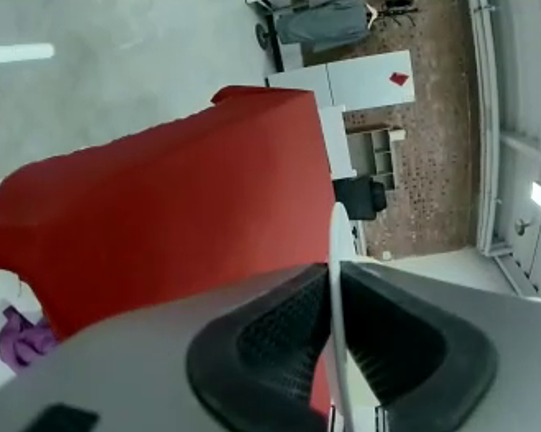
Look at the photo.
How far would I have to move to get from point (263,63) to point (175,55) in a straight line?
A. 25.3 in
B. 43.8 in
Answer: B
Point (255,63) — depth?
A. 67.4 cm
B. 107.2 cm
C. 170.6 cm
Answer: C
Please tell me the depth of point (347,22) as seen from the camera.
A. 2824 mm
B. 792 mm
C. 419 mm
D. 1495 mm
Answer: D
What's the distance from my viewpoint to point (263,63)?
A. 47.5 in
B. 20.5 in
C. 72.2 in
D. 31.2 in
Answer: C
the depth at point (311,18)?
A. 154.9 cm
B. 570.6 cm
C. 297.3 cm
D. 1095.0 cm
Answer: A
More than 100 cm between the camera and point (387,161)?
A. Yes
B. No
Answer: A
